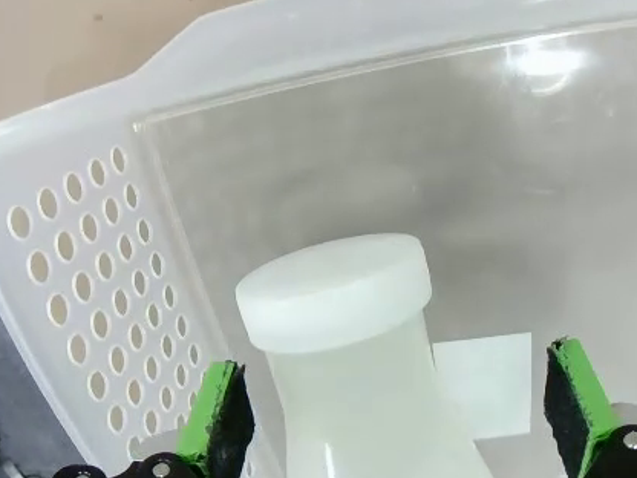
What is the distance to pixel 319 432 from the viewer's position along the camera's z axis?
0.468 ft

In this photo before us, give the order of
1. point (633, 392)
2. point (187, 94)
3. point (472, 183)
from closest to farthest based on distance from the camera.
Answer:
1. point (187, 94)
2. point (472, 183)
3. point (633, 392)

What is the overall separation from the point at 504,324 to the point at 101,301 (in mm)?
130

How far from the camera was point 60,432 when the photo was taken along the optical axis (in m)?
1.599

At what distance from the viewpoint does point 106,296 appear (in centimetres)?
14.9

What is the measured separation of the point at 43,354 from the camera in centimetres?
12.2

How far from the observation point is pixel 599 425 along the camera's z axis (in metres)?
0.100

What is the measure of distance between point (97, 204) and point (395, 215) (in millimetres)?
90

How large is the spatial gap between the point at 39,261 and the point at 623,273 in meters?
0.177

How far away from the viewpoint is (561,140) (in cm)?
15.3

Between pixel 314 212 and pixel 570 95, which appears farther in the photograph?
pixel 314 212

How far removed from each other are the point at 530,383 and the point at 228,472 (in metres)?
0.123

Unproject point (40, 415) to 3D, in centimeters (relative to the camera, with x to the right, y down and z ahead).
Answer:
(-90.4, 57.2, 157.8)

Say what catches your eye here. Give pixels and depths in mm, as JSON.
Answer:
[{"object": "flask", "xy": [343, 299], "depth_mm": 131}]

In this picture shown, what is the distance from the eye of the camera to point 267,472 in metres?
0.223

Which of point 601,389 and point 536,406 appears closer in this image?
point 601,389

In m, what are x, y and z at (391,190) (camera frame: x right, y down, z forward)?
(0.022, -0.015, 0.168)

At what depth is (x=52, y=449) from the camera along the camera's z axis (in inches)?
64.87
